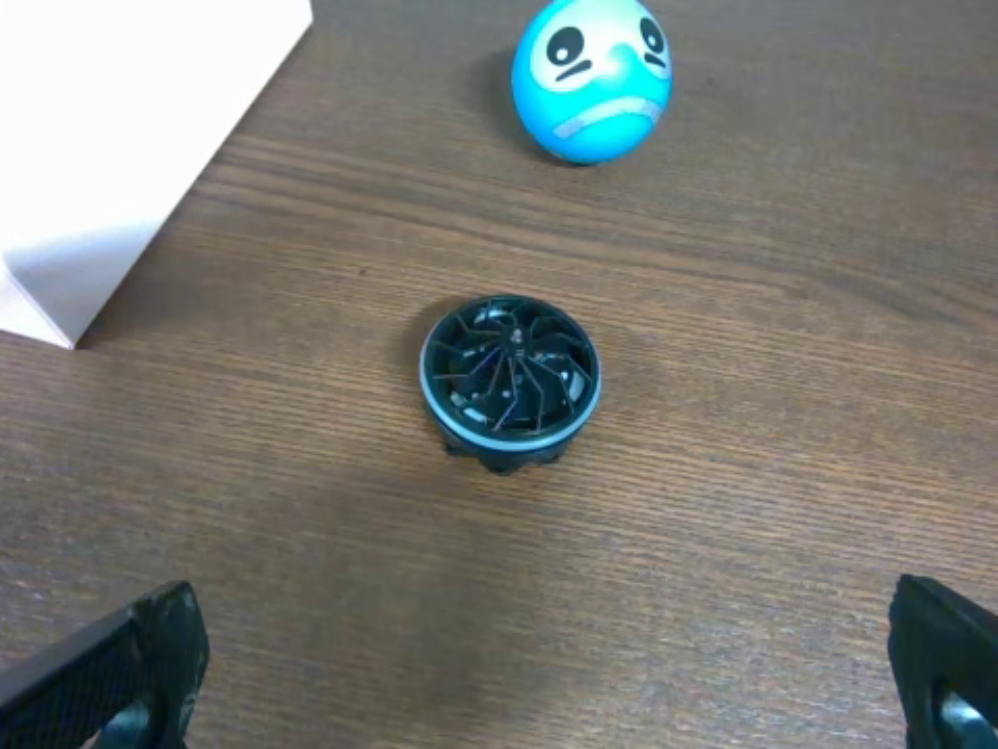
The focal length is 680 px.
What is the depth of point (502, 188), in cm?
26.6
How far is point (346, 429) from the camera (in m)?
0.206
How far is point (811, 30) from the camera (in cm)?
34.8
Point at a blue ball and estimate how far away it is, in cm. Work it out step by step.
Position in the image: (591, 71)
Edge pixels: (512, 82), (670, 82)
Size in the image = 670 - 512 = 158 px
Physical size ≈ 5.7 cm
Depth = focal length * physical size / size in the image = 680 * 5.7 / 158 = 24.5 cm
